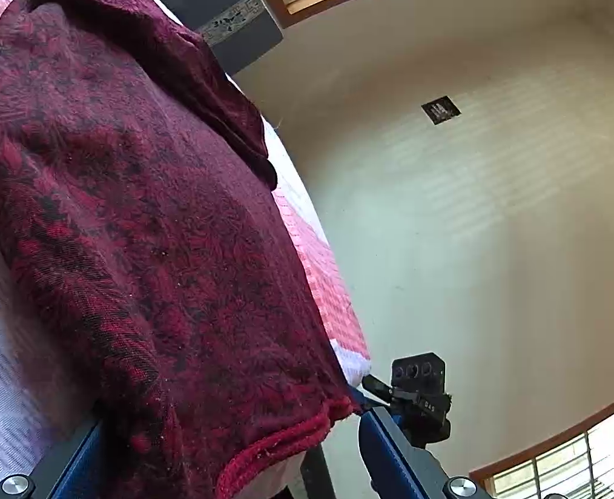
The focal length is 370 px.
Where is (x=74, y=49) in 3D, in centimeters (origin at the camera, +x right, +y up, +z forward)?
(-13.9, 13.9, 18.3)

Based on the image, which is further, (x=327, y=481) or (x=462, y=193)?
(x=462, y=193)

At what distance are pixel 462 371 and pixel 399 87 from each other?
1.674m

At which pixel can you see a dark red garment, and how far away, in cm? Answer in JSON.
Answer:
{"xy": [139, 237], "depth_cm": 16.7}

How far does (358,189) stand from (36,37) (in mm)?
1976

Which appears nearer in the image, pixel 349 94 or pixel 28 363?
pixel 28 363

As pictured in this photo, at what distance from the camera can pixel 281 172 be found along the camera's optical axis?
0.806 metres

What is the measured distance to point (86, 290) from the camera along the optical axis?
100mm

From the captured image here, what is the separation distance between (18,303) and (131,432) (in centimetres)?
6.3

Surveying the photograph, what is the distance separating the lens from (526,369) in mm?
1560

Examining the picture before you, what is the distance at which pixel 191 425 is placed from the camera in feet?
0.447

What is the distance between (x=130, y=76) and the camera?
234mm

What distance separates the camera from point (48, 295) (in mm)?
93

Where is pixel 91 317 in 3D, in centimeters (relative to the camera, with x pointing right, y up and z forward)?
(-6.4, -1.9, 9.6)

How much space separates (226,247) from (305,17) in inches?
73.09

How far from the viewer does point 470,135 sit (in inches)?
77.20

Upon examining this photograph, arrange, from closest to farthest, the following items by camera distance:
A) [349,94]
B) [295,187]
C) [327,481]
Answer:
1. [295,187]
2. [327,481]
3. [349,94]

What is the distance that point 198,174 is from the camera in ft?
0.868
